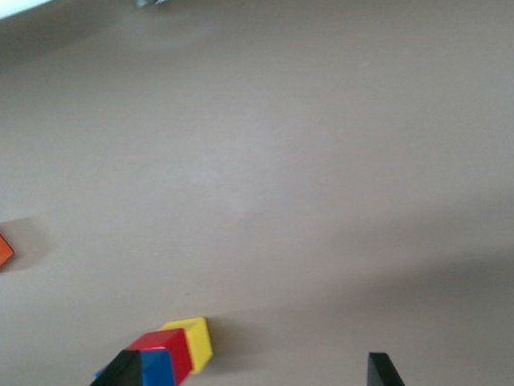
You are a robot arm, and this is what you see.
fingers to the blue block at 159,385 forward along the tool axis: 168 millimetres.
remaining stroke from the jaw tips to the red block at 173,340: 222 millimetres.
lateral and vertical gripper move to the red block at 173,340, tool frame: Left: 101 millimetres, then down: 88 millimetres.
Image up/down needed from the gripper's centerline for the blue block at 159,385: Down.
